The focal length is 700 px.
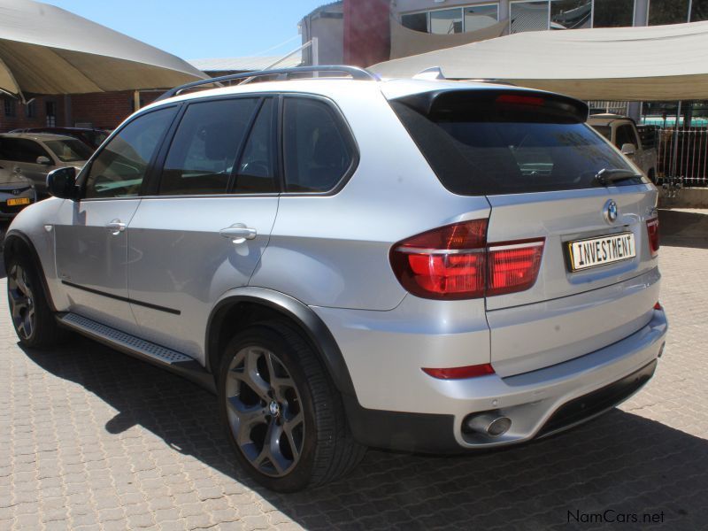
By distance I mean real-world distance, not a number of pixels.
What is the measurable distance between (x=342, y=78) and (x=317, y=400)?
1476 millimetres

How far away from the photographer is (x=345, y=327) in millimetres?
2656

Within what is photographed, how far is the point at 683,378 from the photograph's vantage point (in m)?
4.72

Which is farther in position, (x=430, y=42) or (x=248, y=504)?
(x=430, y=42)

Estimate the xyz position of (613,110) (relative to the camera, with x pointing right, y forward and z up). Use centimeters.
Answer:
(675, 1822, 404)

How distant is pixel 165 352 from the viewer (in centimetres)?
366

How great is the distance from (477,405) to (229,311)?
4.22 feet

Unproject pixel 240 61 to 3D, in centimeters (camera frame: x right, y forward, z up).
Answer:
(-539, 3325, 968)

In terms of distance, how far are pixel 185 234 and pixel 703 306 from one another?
5496mm

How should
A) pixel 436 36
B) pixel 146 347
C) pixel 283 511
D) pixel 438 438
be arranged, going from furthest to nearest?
pixel 436 36 > pixel 146 347 > pixel 283 511 > pixel 438 438

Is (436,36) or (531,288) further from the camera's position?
(436,36)

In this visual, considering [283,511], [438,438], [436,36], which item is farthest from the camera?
[436,36]

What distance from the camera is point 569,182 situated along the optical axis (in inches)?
114

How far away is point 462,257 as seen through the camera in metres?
2.47

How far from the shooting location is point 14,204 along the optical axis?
1180 centimetres

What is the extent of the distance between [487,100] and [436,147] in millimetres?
430

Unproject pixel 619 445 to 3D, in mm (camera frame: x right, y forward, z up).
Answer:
(1394, 3674, -944)

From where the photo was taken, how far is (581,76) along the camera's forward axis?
11203 mm

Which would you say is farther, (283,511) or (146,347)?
(146,347)

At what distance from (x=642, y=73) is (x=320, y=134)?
9.30 m

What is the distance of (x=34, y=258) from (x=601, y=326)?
12.4ft

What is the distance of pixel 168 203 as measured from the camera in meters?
3.67

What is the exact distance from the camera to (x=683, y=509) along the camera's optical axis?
3.05 metres
